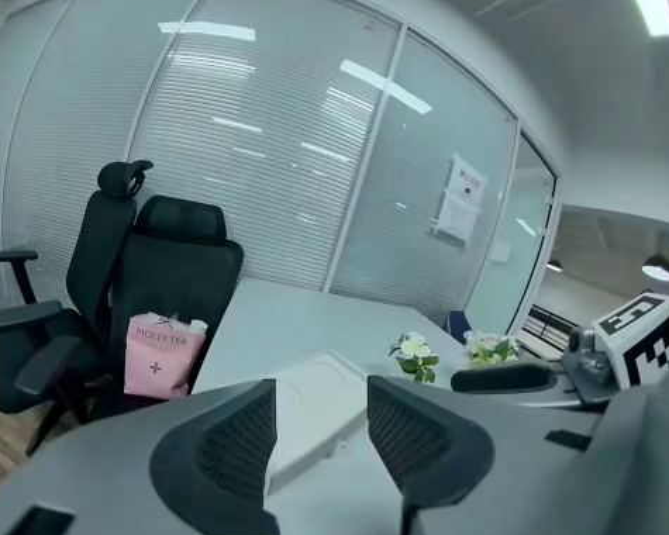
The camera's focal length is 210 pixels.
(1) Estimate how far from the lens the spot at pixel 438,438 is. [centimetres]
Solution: Approx. 4.7 centimeters.
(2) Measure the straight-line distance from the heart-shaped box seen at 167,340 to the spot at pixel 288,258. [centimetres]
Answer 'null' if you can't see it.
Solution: null
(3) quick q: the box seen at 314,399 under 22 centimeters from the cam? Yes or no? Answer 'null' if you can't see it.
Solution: No.
